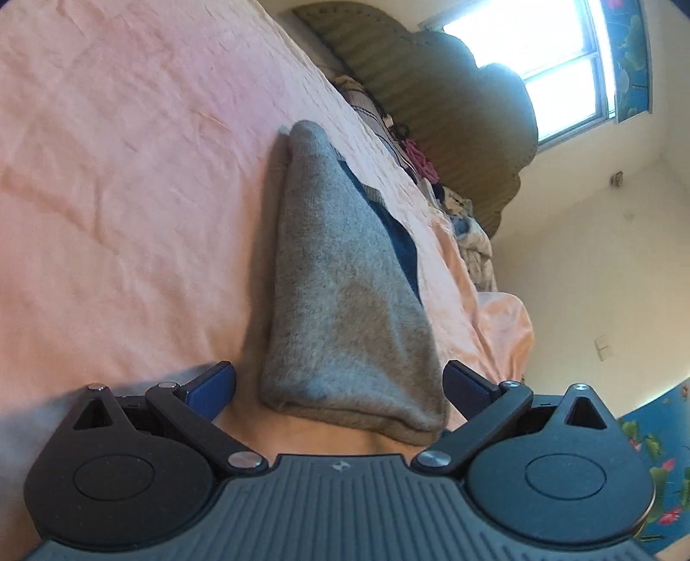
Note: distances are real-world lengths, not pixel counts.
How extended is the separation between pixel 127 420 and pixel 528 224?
271.1 cm

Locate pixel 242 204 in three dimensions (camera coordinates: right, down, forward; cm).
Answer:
(-6.4, -5.4, 20.2)

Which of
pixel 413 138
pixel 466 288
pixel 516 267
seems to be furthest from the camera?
pixel 516 267

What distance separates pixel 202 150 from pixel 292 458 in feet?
0.638

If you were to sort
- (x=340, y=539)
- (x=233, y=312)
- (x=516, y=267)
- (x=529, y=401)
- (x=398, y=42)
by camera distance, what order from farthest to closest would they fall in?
(x=516, y=267) > (x=398, y=42) > (x=233, y=312) > (x=529, y=401) > (x=340, y=539)

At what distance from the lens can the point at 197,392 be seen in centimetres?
9.9

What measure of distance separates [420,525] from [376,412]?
16.3 centimetres

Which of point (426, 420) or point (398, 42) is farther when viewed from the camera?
point (398, 42)

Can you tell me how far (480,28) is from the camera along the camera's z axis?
40.78 inches

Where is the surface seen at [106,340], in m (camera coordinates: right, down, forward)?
(-0.088, 0.020, 0.097)

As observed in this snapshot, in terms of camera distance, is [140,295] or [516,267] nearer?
[140,295]

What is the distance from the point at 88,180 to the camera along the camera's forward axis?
0.352ft

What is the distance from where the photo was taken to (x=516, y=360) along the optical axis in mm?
888

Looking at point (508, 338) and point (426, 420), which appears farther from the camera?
point (508, 338)

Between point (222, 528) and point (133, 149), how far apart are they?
0.174 metres

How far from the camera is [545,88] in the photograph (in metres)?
1.292

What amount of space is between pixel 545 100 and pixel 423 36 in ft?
2.943

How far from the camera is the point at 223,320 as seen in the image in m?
0.152

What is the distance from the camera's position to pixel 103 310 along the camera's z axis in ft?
0.327

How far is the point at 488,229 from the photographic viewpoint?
2185 millimetres

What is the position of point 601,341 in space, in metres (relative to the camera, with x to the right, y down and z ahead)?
(1.816, 0.379, 1.659)

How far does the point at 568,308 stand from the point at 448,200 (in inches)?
47.52

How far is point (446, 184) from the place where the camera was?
1.802m
